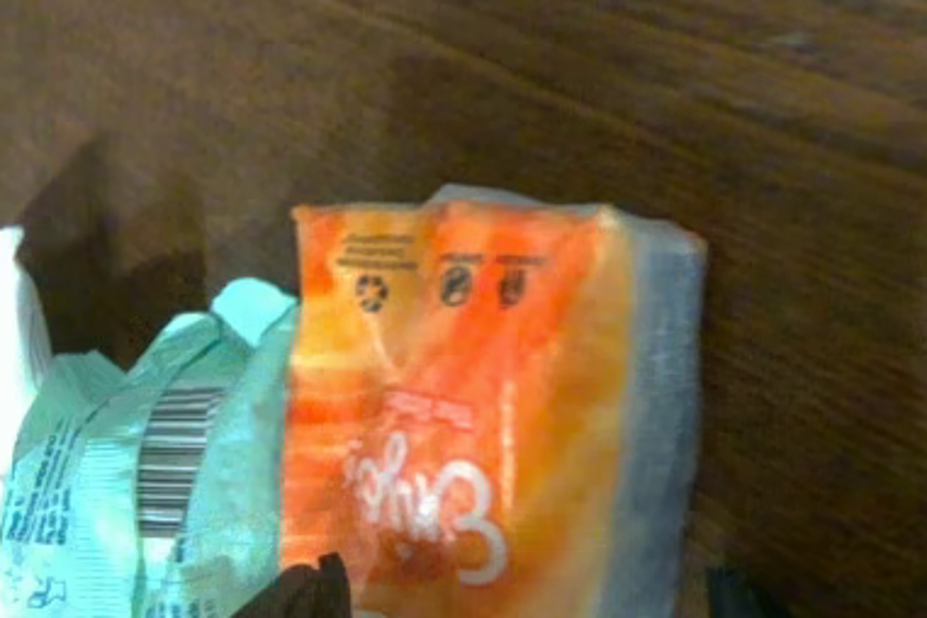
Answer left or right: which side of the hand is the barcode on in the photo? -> left
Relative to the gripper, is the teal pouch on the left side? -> yes
